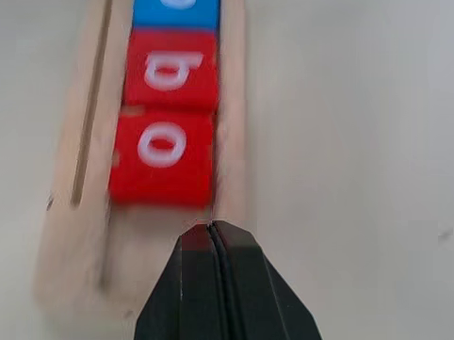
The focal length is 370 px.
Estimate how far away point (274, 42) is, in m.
0.147
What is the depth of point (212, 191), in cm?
11.5
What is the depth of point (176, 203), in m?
0.109
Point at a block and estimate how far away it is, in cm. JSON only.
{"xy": [181, 3], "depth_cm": 13.1}
